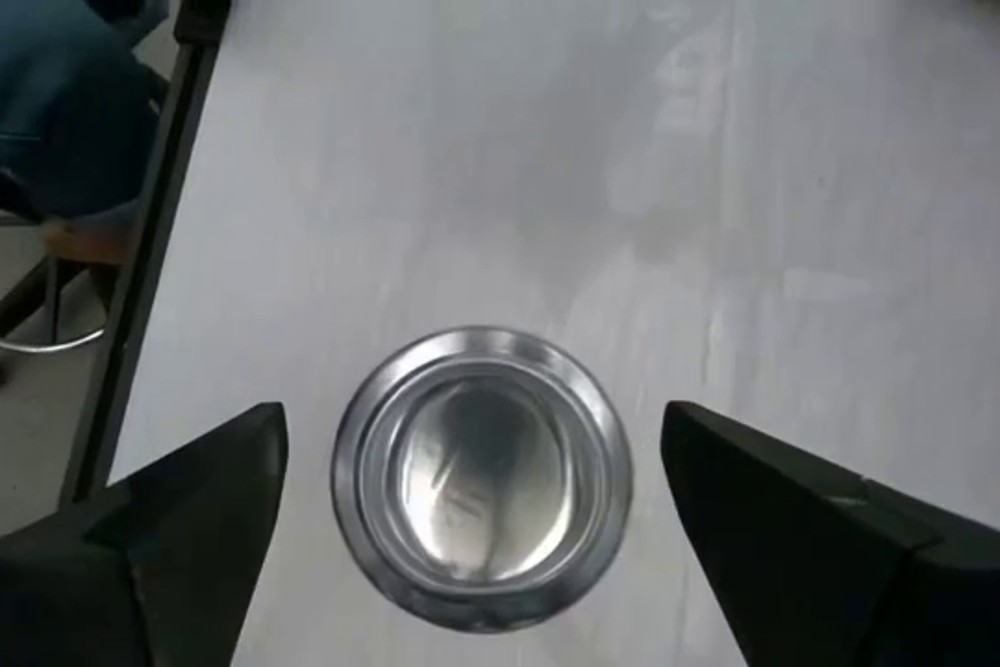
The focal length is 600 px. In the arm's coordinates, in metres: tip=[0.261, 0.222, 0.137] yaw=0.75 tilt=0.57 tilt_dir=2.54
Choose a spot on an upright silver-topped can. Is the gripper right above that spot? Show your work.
Upright silver-topped can: at (482, 473)
Going straight down, the gripper lands at: (483, 435)
Gap right in the image ~ -0.001 m
Gap up in the image ~ -0.007 m
Image right, in the arm's axes = (cos(yaw), sin(yaw)) = (cos(0.75), sin(0.75)) = (0.732, 0.682)
Image up, in the arm's axes = (-sin(yaw), cos(yaw)) = (-0.682, 0.732)
Move = gap right * image right + gap up * image up = -0.001 * (0.732, 0.682) + (-0.007) * (-0.682, 0.732) = (0.004, -0.006) m
Goal = tip + move = (0.261, 0.222) + (0.004, -0.006) = (0.265, 0.216) m
Length of the move = sqrt(0.004**2 + (-0.006)**2) = 0.007 m
Lined up (within 0.02 m)? 0.007 < 0.02, so yes
